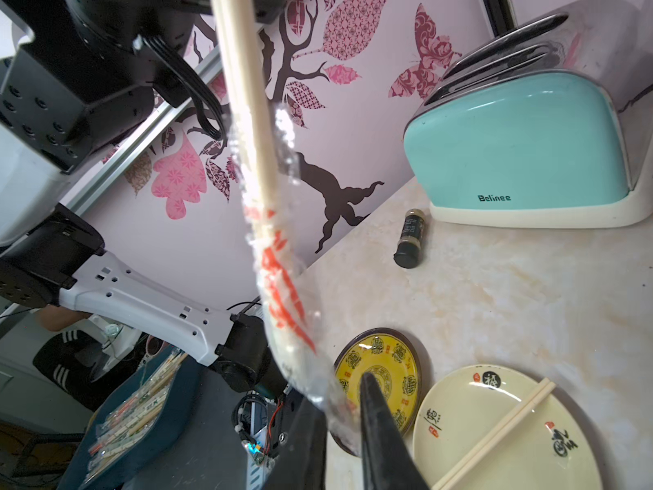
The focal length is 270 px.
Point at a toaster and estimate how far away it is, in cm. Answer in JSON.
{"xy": [536, 130], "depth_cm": 28.9}
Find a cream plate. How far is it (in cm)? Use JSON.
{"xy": [542, 456], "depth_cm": 23.9}
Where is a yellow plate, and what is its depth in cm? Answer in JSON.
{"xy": [378, 353], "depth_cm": 40.7}
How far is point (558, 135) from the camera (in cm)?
28.1
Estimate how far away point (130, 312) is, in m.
0.34
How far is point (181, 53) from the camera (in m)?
0.15
